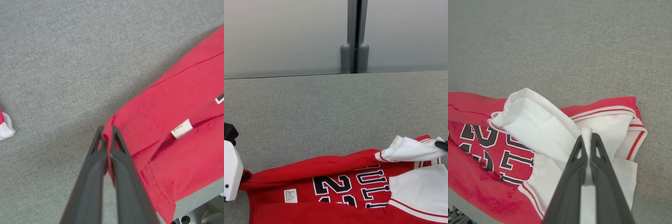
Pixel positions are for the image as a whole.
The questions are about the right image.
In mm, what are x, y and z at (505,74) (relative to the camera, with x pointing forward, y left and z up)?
(275, 91, 63)

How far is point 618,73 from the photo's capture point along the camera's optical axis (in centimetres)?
19.5

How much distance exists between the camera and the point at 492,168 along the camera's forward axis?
0.24m

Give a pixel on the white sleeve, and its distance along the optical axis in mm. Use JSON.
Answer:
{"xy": [536, 124], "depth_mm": 126}

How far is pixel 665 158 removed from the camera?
148 mm

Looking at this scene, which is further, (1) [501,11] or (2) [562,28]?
(1) [501,11]

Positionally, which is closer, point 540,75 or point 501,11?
point 540,75

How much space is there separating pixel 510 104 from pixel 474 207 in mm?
219

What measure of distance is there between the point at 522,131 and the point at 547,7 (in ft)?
0.90

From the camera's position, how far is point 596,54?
0.22 meters

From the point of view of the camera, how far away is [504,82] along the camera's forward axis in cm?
27.0

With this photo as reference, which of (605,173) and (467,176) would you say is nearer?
(605,173)

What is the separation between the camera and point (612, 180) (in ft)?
0.20

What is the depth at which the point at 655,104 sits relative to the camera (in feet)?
0.55

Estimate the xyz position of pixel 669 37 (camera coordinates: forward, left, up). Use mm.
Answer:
(185, -148, 102)

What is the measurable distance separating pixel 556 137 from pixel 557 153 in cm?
1.2

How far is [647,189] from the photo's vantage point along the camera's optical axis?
0.488 feet

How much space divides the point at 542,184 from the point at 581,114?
3.93 inches
